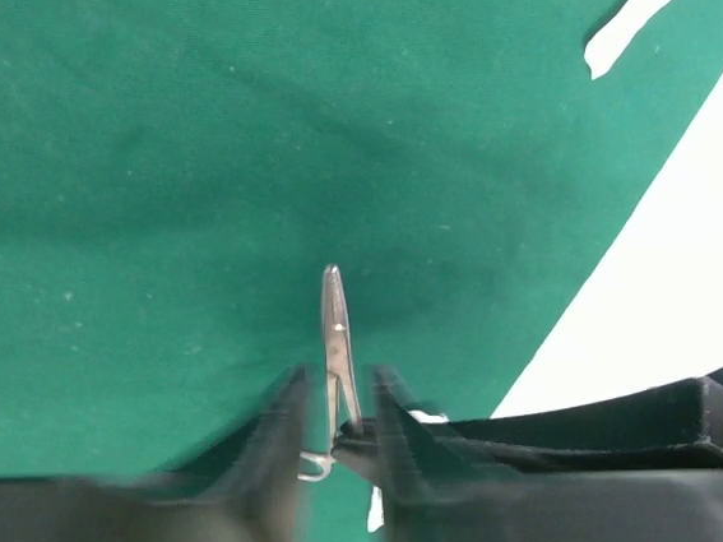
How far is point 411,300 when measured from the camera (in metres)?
0.26

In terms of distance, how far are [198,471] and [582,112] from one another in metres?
0.25

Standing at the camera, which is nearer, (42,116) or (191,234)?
(42,116)

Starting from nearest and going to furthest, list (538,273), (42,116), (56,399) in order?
(42,116), (56,399), (538,273)

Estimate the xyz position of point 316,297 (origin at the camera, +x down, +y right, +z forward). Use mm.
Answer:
(12, -20, 227)

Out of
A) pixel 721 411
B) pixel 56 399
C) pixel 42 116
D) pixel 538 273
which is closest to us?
pixel 721 411

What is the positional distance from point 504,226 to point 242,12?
0.16 metres

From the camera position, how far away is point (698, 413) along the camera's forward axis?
0.12 meters

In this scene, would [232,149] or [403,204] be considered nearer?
[232,149]

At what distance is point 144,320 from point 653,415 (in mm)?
174

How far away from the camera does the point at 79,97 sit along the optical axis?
0.490ft

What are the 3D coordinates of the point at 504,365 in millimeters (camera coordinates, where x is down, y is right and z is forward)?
(63, 95, 326)

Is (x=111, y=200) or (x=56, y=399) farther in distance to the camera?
(x=56, y=399)

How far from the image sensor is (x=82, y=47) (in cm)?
14.4

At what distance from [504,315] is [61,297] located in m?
0.23

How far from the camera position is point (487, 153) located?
0.23 metres

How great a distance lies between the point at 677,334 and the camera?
0.45m

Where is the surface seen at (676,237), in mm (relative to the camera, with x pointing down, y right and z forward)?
(-24, 233, 362)

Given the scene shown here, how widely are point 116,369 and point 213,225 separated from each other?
0.07 meters

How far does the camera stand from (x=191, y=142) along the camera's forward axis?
170 millimetres

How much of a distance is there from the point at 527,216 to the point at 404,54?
118 millimetres

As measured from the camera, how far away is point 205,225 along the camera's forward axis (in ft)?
0.61

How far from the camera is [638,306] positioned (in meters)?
0.39
